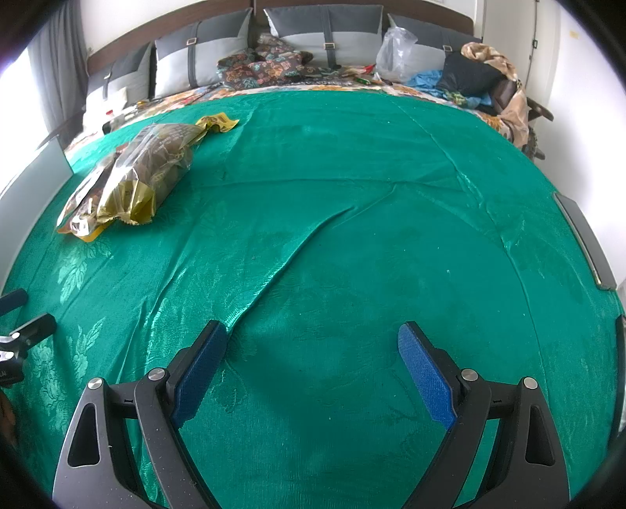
Question: Give me the range from the camera to point (370, 160). Roughly is fine.
Answer: 21 centimetres.

Question: is point (359, 219) more distant from the lens than point (220, 282)
Answer: Yes.

Question: How far back from the lens is point (353, 268)? Roughly is fine.
Answer: 14 centimetres.

Question: Which is at less depth: point (321, 327) or point (243, 459)?
Answer: Point (243, 459).

Question: Estimate the distance that separates point (436, 426) and point (353, 268). Roughly is fine.
Answer: 10 centimetres.

Question: Is the gap between the camera and point (436, 426) smaller than 3 centimetres?
Answer: No.

